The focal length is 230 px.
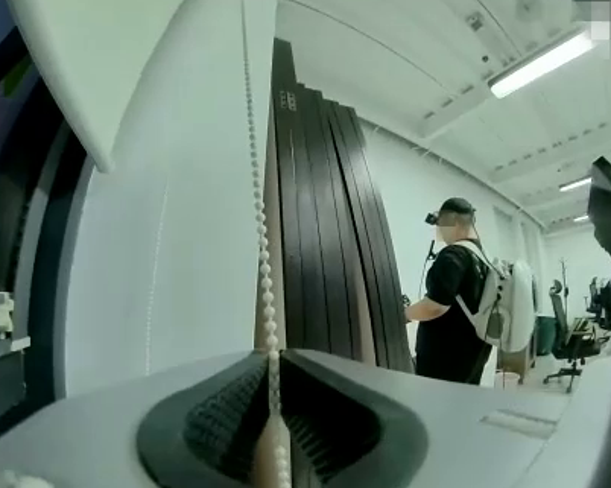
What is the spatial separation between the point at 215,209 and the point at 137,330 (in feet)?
0.610

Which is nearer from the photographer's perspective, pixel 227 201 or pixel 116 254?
pixel 116 254

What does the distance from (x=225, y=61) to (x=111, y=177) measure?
0.295m

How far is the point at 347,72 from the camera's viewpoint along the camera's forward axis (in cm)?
170.1

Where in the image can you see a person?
(449, 297)

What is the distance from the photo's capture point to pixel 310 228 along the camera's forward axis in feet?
1.412

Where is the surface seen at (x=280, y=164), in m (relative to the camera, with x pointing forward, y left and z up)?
(0.417, 0.045, 0.150)

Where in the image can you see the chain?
[260,207]

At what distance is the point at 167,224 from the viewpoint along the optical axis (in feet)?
0.844

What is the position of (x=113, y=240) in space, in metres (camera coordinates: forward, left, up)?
(0.220, 0.232, 0.003)

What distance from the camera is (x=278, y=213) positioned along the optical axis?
1.328ft

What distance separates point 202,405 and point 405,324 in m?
0.691

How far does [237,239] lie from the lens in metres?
0.301

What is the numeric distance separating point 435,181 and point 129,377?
9.956ft

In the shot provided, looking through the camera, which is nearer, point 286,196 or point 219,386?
point 219,386

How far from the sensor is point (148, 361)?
21.8cm

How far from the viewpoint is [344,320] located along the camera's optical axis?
54.2 centimetres

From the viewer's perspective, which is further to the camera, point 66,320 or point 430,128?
point 430,128

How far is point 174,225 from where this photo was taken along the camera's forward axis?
261 mm
